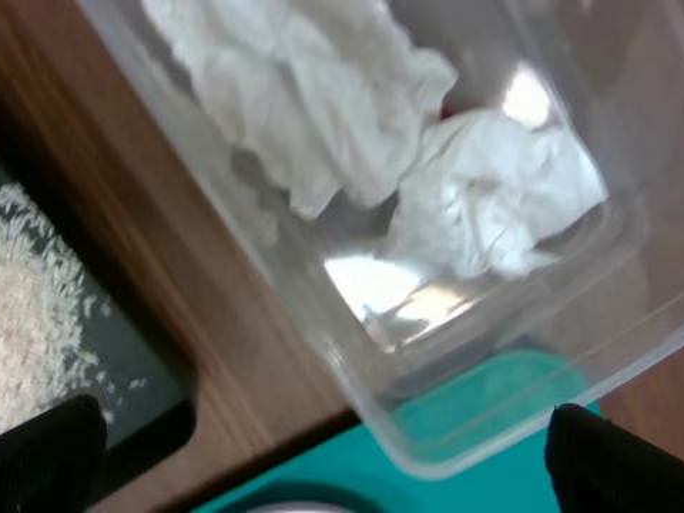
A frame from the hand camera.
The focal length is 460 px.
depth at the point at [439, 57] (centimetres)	23.1
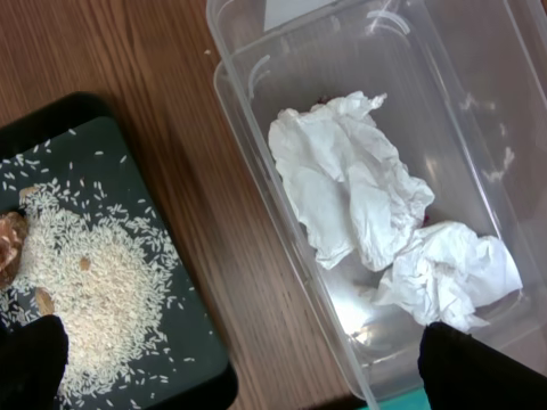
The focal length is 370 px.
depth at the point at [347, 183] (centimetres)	26.6
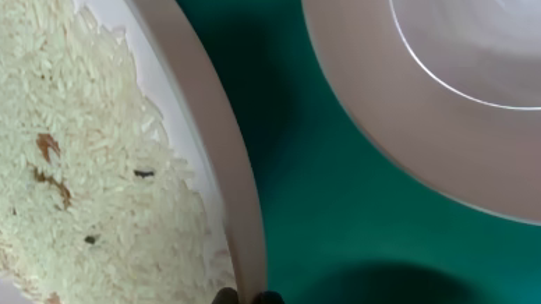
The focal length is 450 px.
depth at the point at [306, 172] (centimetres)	16.9
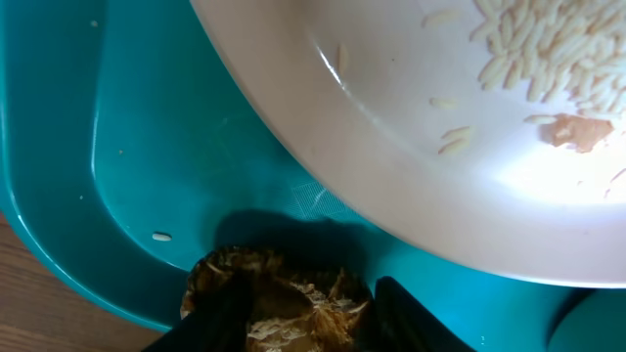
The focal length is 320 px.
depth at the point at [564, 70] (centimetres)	6.9
